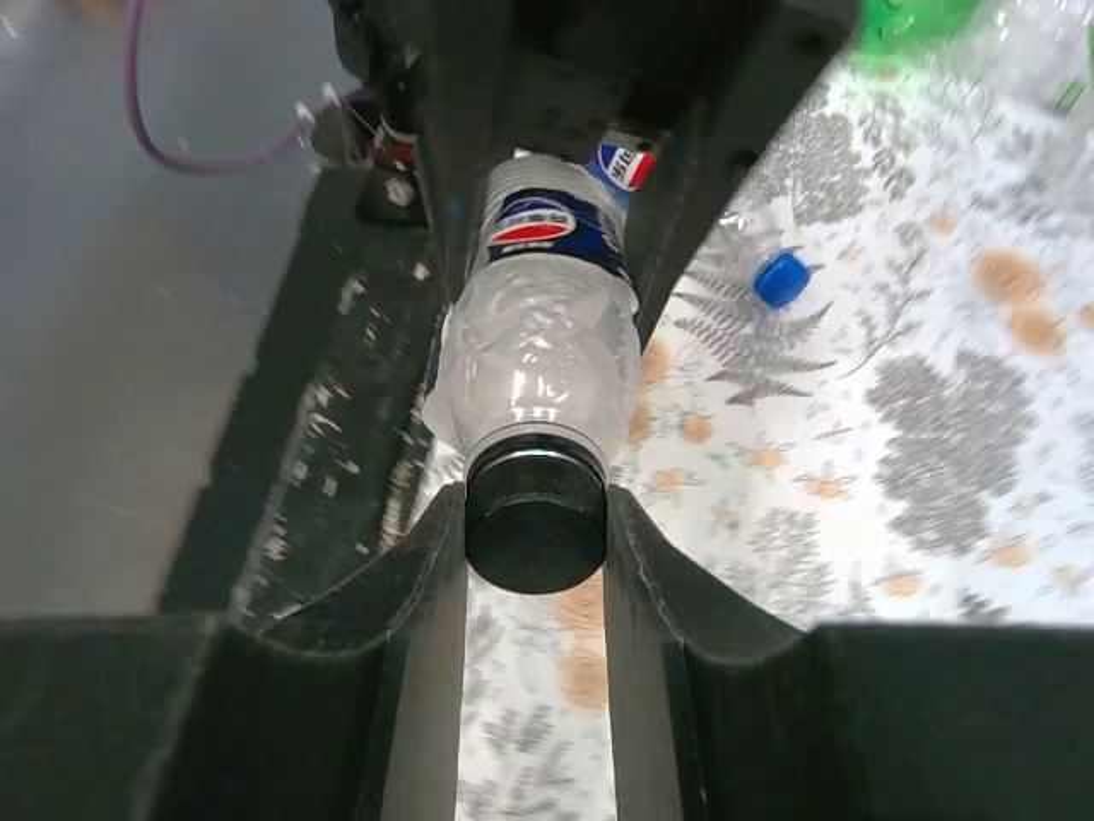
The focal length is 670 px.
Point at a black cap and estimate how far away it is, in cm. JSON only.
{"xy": [537, 491], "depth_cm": 13.0}
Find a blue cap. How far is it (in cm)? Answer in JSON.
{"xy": [780, 281], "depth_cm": 38.1}
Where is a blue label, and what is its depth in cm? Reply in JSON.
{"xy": [541, 221], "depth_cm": 18.6}
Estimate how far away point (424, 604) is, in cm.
8.4
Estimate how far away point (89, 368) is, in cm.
47.0
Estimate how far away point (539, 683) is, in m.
0.34
